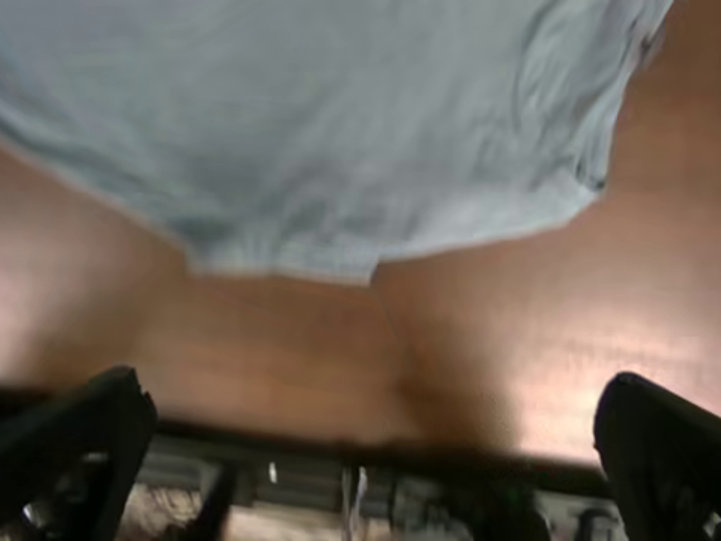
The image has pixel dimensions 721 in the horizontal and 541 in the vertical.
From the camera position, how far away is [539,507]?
1.262ft

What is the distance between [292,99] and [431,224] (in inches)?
5.52

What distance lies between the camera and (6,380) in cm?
46.1

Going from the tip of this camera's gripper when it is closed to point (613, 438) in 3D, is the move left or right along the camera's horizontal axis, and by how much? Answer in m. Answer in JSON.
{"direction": "right", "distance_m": 0.045}

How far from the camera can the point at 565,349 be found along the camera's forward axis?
0.40 meters

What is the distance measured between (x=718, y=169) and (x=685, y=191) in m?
0.03

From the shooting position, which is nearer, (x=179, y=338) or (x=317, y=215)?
(x=317, y=215)

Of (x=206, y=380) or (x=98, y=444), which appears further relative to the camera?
(x=206, y=380)

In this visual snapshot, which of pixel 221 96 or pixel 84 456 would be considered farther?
pixel 221 96

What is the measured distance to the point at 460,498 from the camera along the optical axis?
433 mm

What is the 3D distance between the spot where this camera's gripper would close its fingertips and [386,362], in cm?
32.8

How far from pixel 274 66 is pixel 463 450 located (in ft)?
1.17

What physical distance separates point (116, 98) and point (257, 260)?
162mm

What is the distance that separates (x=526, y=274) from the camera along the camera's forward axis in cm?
38.4

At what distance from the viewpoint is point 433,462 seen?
0.43 meters

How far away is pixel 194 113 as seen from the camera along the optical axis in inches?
14.57

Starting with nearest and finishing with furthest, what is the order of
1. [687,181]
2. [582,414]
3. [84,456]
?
[84,456] → [687,181] → [582,414]

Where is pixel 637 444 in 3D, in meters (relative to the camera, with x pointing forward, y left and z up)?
(0.082, -0.047, -0.030)

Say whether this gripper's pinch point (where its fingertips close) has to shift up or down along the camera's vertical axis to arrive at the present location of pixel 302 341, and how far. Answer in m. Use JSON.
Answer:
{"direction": "down", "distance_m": 0.027}

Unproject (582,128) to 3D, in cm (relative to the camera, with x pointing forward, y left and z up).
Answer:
(34.6, -16.0, 10.2)

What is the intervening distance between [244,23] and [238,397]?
0.31 m

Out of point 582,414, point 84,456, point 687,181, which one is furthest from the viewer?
point 582,414

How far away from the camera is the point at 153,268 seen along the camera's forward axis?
412mm

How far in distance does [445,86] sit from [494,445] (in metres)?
0.31

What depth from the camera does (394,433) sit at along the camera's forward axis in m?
0.44

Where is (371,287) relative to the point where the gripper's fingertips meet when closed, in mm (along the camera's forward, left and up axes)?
(305, -7, 20)

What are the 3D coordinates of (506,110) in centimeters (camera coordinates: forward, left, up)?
(34.8, -10.6, 11.5)
